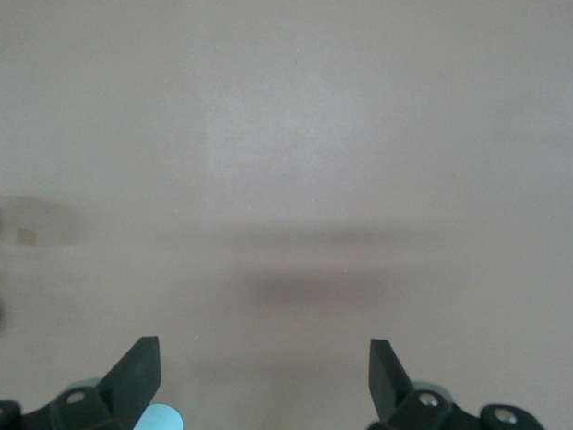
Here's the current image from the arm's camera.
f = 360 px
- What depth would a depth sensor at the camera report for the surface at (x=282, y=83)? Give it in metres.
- Maybe 0.514 m.
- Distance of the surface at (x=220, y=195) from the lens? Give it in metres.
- About 0.536 m.
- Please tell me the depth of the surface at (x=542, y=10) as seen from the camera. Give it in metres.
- The surface at (x=542, y=10) sits about 0.492 m away.
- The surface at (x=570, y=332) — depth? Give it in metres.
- Approximately 0.549 m.
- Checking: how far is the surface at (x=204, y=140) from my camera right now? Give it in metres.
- Looks like 0.526 m.
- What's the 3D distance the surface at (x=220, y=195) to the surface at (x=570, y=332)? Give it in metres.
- Around 0.586 m, point to point.
